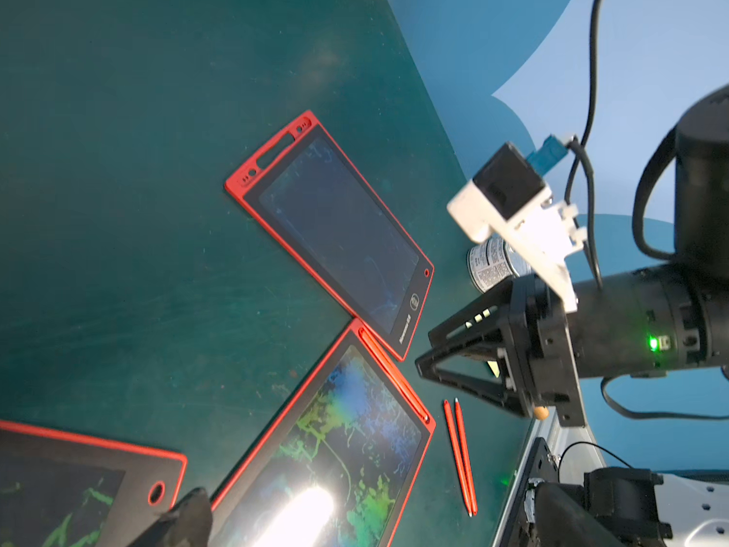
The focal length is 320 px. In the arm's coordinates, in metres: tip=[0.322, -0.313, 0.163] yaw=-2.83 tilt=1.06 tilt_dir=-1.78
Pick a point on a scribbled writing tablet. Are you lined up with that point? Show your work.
Scribbled writing tablet: at (327, 444)
Where the gripper would land if it went straight down: (213, 467)
Offset right in the image ≈ 0.082 m
Offset up in the image ≈ 0.013 m
Image right, in the arm's axes = (cos(yaw), sin(yaw)) = (cos(-2.83), sin(-2.83)) = (-0.952, -0.307)
Image up, in the arm's axes = (-sin(yaw), cos(yaw)) = (0.307, -0.952)
Move = offset right * image right + offset up * image up = 0.082 * (-0.952, -0.307) + 0.013 * (0.307, -0.952) = (-0.074, -0.038) m
New position = tip + move = (0.322, -0.313) + (-0.074, -0.038) = (0.248, -0.351) m
Length of the move = sqrt((-0.074)^2 + (-0.038)^2) = 0.083 m
Lined up (within 0.02 m)? 0.083 >= 0.02, so no
